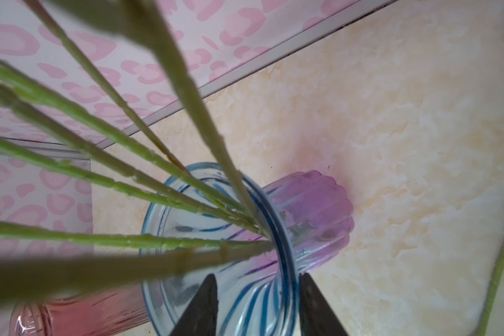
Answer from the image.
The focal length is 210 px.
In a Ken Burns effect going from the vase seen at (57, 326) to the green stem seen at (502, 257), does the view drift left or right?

right

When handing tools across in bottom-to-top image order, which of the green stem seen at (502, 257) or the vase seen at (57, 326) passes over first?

the vase

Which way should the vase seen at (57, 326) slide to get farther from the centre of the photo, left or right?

left

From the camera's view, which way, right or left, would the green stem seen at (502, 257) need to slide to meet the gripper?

left

